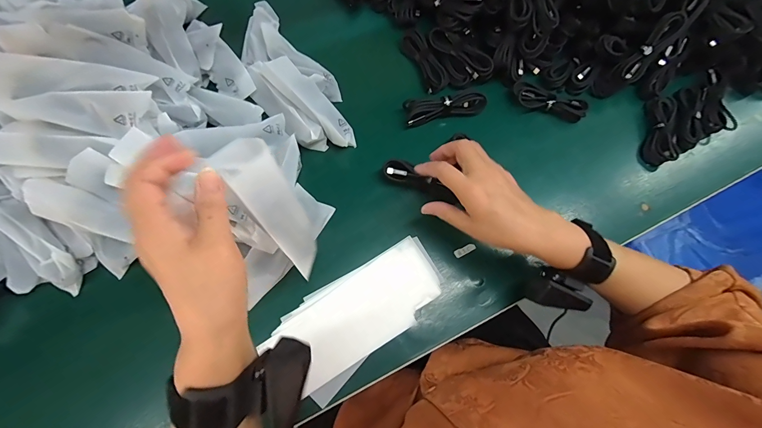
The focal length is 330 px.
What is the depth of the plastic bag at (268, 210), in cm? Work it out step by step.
Endpoints: (215, 152), (310, 276)
Physical size ~ 14.2 cm
Size in pixels = sqrt((310 - 215)**2 + (276 - 152)**2) = 156 px
Distance = focal length * physical size / size in pixels = 330 * 14.2 / 156 = 30.0 cm
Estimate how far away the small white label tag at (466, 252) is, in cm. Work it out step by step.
Endpoints: (454, 255), (475, 245)
Physical size ~ 3.0 cm
Size in pixels = sqrt((475 - 454)**2 + (255 - 245)**2) = 23 px
Distance = focal length * physical size / size in pixels = 330 * 3.0 / 23 = 43.0 cm
